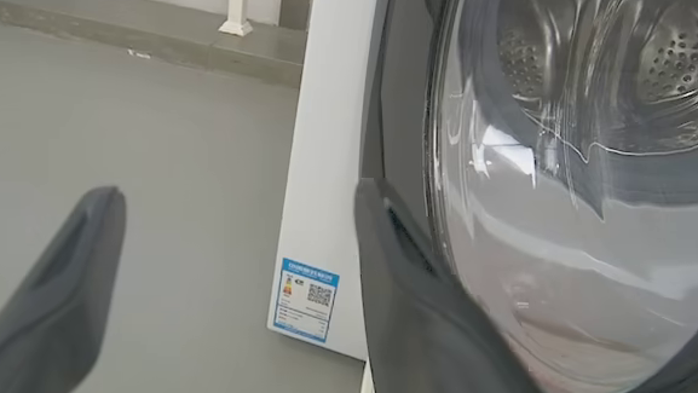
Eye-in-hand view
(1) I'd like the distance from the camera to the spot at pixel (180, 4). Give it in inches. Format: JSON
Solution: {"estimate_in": 50.9}
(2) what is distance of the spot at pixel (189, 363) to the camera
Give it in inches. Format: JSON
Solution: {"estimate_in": 25.4}
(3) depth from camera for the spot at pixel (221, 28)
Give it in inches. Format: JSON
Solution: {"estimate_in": 47.9}
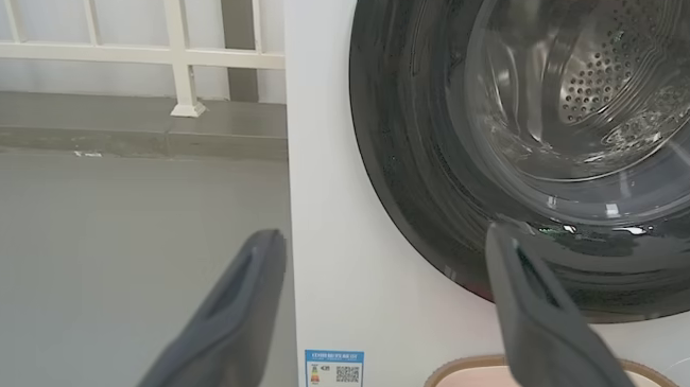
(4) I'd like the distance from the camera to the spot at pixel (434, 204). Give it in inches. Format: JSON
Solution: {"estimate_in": 17.9}
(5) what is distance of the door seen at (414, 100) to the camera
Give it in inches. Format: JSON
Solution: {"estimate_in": 16.2}
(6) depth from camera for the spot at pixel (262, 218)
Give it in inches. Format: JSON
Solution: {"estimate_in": 36.3}
